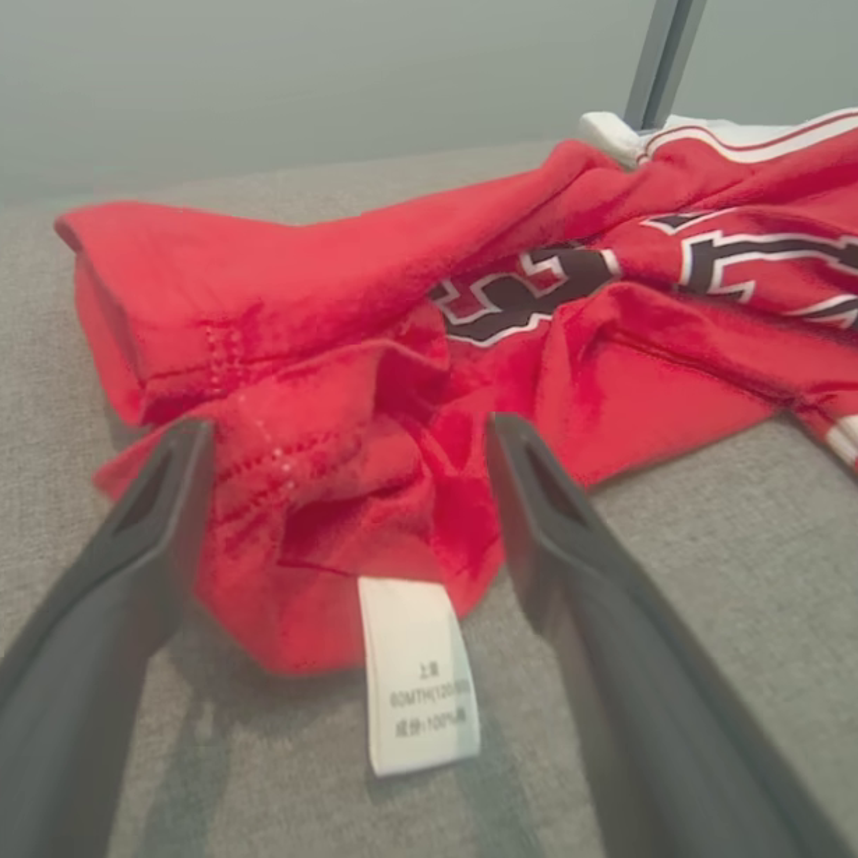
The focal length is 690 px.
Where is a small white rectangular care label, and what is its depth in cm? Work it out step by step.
Location: (417, 677)
Edges: (414, 582), (425, 767)
Span in pixels = √((425 − 414)² + (767 − 582)²) = 185 px
Actual span ≈ 3.1 cm
Distance = focal length × actual span / span in pixels = 690 × 3.1 / 185 = 11.6 cm
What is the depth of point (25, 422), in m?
0.183
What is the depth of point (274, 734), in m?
0.125
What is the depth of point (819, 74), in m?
0.767
